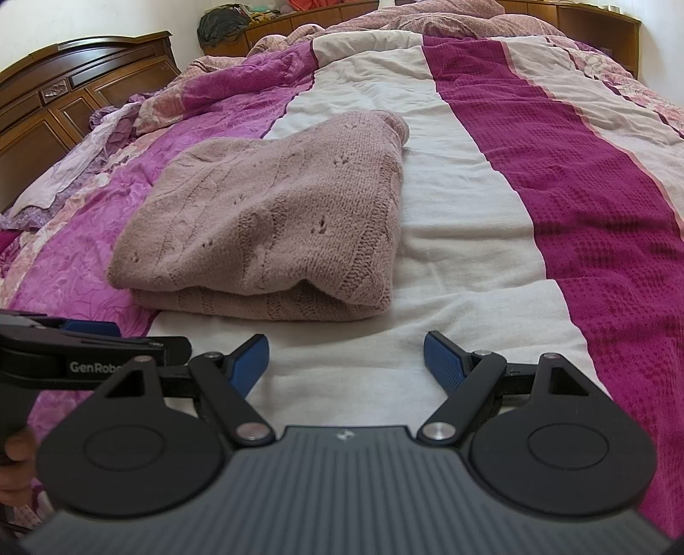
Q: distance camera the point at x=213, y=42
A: 1.938 m
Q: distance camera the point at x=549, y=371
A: 0.072 m
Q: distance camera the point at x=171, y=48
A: 1.632 m
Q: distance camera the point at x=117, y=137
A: 0.743 m
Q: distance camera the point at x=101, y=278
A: 0.266 m
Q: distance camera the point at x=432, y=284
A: 0.184 m
